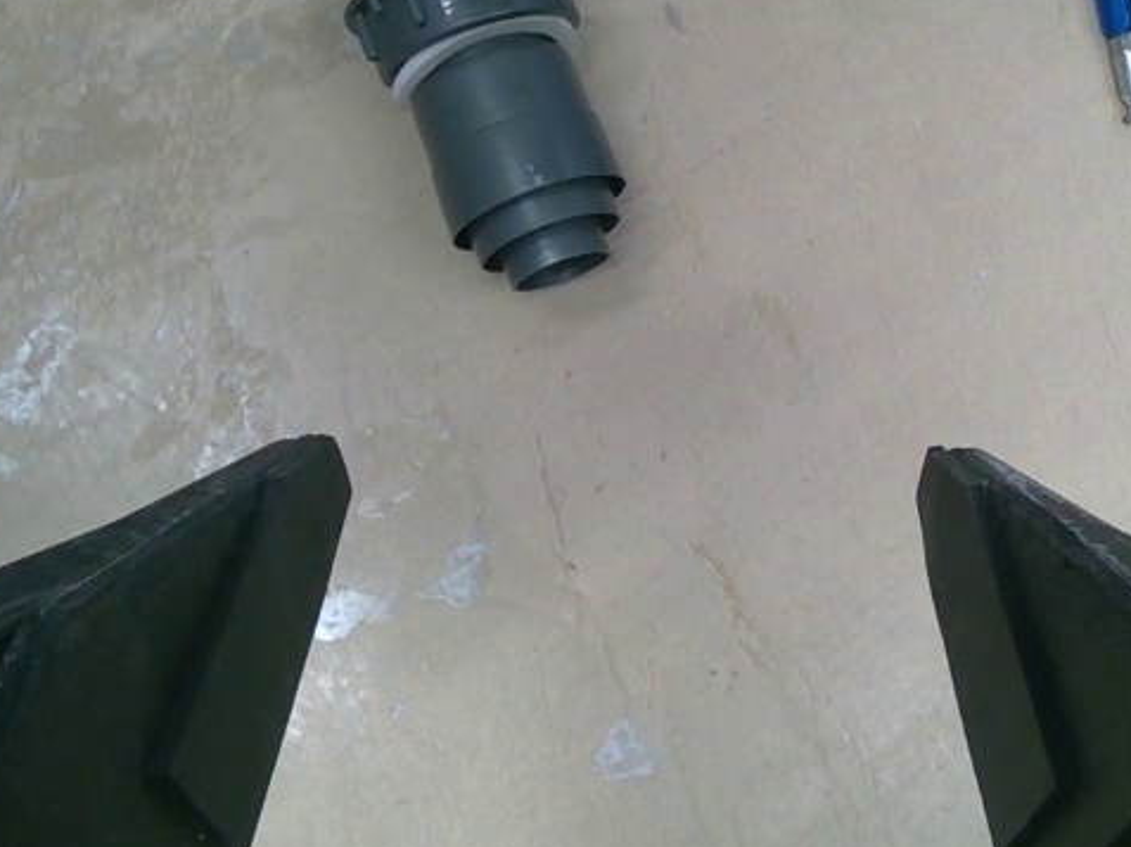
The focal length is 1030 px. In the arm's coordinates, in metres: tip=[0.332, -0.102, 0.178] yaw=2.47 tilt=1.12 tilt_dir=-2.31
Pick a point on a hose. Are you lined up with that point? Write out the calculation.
Hose: pixel (1129, 29)
Going straight down, the gripper lands at: (579, 527)
Offset right in the picture ≈ 0.194 m
Offset up in the picture ≈ 0.177 m
Picture right, in the arm's axes = (cos(yaw), sin(yaw)) = (cos(2.47), sin(2.47)) = (-0.783, 0.622)
Picture up, in the arm's axes = (-sin(yaw), cos(yaw)) = (-0.622, -0.783)
Move = offset right × picture right + offset up × picture up = 0.194 × (-0.783, 0.622) + 0.177 × (-0.622, -0.783) = (-0.262, -0.018) m
New position = tip + move = (0.332, -0.102) + (-0.262, -0.018) = (0.070, -0.120) m
Length of the move = √((-0.262)² + (-0.018)²) = 0.263 m
Lined up (within 0.02 m)? 0.263 ≥ 0.02, so no
